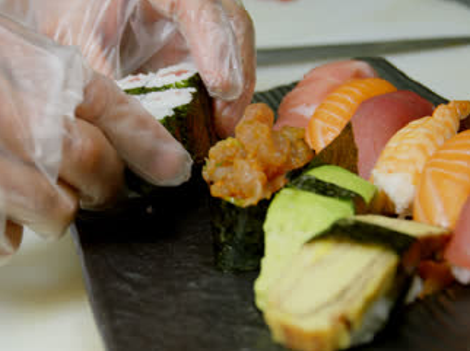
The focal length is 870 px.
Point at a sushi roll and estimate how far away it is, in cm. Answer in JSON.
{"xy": [248, 184], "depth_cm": 33.5}
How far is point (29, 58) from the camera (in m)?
0.32
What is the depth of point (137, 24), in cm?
43.3
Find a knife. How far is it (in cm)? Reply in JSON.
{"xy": [361, 50], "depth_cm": 52.9}
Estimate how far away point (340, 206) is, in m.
0.32
